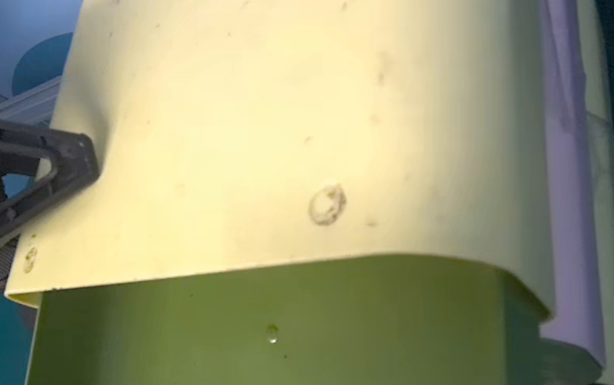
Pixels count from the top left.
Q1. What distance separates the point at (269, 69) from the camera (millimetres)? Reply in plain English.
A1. The point at (269, 69) appears at a camera distance of 158 mm.

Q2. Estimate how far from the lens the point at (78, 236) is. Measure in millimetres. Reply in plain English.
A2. From where the picture was taken, the point at (78, 236) is about 183 mm away.

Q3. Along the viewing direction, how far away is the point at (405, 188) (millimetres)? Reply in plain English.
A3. The point at (405, 188) lies at roughly 119 mm from the camera.

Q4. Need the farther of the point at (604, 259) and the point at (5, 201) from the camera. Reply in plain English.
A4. Between the point at (604, 259) and the point at (5, 201), the one lying at greater depth is the point at (604, 259).

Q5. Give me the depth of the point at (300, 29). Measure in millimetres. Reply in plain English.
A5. The point at (300, 29) has a depth from the camera of 158 mm.

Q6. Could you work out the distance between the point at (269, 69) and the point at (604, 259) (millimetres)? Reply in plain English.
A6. Going straight from the point at (269, 69) to the point at (604, 259) covers 198 mm.

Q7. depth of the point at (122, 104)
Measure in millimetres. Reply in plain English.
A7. The distance between the lens and the point at (122, 104) is 200 mm.

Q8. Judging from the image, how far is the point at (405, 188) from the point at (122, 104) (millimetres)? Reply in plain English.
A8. From the point at (405, 188) to the point at (122, 104) it is 126 mm.

